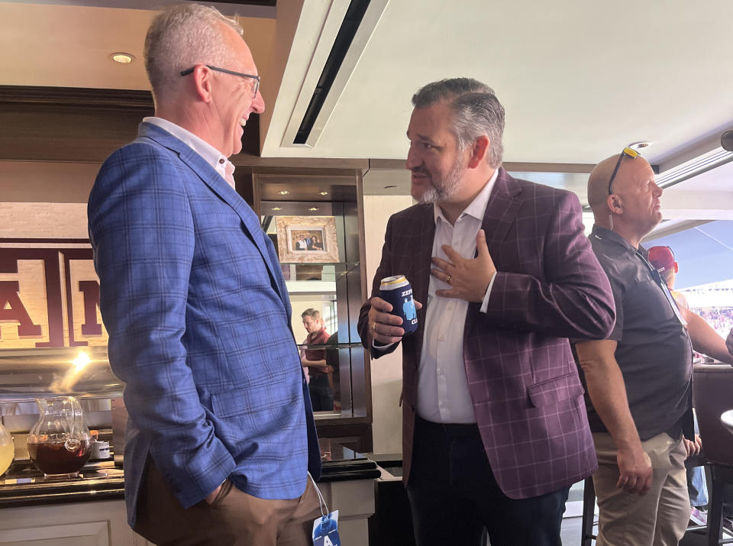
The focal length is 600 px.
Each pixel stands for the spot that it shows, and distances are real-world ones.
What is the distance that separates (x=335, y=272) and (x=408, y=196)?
149 centimetres

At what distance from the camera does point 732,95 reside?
2928mm

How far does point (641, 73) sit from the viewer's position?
2.59 m

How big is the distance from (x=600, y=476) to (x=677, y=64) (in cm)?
178

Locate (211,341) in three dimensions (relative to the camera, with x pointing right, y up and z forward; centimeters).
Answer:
(-23, -10, 89)

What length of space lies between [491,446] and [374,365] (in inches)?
139

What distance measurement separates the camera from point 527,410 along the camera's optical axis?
1.21m

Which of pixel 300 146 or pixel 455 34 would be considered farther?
pixel 300 146

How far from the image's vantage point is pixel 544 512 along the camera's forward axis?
1188 mm

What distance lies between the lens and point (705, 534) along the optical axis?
2.86m

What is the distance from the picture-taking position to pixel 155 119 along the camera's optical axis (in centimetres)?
101

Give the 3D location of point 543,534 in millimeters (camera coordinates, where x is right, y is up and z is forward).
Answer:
(351, -521, 1185)

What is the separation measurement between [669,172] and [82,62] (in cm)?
359

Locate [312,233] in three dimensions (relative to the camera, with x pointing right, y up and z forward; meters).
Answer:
(-0.32, 0.24, 3.53)

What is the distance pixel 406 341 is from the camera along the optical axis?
4.63 feet

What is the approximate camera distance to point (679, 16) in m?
2.12

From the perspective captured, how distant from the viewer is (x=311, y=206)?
11.8 feet

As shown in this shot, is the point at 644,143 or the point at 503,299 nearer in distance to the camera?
the point at 503,299

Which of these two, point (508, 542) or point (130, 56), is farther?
point (130, 56)

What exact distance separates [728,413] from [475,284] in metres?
1.71

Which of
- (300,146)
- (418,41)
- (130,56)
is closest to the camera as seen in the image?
(418,41)

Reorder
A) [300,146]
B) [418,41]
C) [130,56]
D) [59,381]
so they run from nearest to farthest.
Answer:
[59,381] < [418,41] < [130,56] < [300,146]

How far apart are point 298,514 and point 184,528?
0.62 ft
